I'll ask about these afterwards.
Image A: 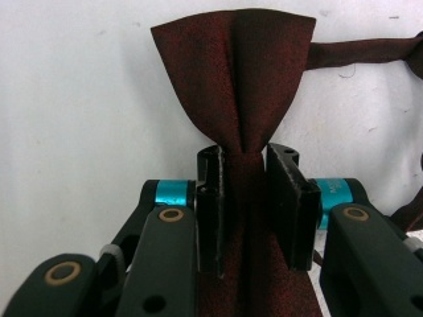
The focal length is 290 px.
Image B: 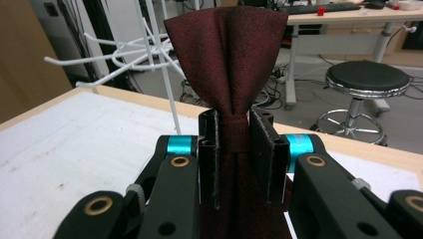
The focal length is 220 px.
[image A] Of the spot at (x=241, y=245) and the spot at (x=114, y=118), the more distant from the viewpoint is the spot at (x=114, y=118).
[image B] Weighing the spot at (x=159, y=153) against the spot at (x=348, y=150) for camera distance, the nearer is the spot at (x=159, y=153).
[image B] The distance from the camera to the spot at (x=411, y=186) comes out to 10.8 inches.
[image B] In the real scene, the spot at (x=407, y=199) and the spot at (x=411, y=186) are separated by 12.1 inches, point to point.
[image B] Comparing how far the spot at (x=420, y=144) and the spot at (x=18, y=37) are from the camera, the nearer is the spot at (x=420, y=144).
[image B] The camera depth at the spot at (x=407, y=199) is 2.1 inches.
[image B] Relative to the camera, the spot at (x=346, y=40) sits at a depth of 60.8 inches.
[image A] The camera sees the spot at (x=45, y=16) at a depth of 4.6 inches.
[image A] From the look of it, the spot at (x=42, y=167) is 4.5 inches from the camera.
